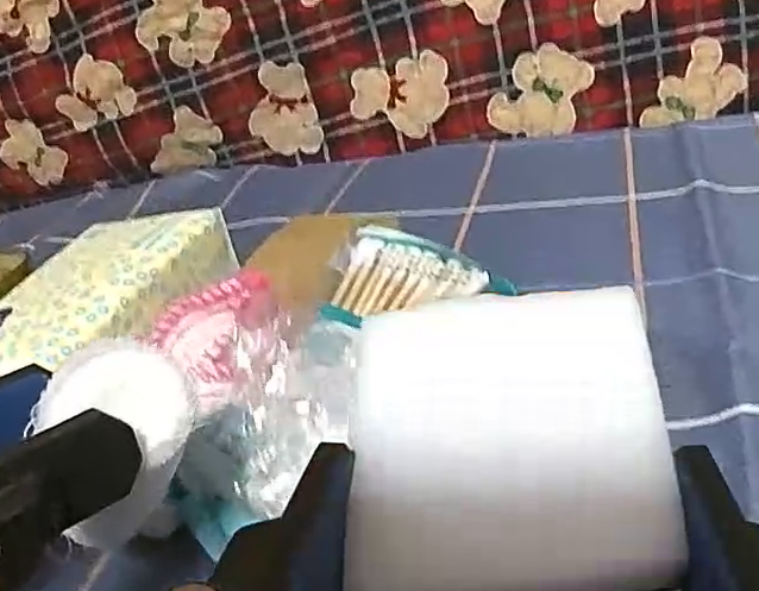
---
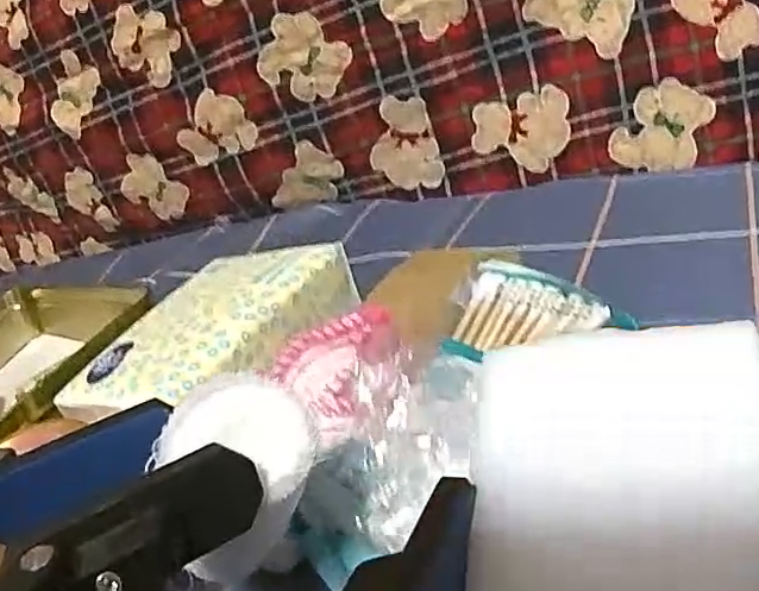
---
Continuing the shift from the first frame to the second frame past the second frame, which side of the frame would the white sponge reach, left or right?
right
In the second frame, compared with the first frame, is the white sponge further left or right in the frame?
right
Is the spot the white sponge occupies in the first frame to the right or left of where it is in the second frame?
left
